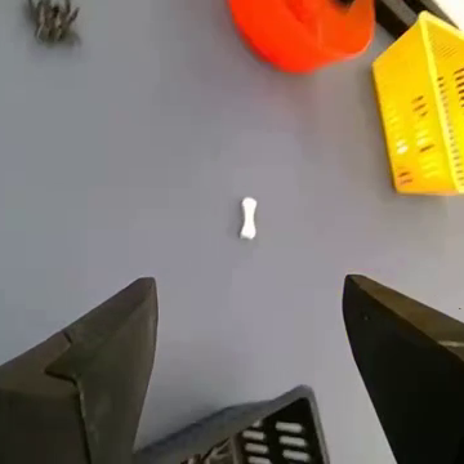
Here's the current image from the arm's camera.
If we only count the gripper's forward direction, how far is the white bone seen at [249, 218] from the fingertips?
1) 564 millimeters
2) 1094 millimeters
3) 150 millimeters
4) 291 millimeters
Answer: 3
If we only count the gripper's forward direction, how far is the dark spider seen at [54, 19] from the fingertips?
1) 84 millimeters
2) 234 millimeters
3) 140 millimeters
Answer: 3
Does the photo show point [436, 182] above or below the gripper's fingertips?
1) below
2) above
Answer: 2
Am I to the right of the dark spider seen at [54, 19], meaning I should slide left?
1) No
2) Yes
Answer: 2
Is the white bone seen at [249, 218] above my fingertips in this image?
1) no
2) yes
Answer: 2
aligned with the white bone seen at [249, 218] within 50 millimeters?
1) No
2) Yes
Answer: 2
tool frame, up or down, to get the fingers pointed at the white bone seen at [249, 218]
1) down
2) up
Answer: 1
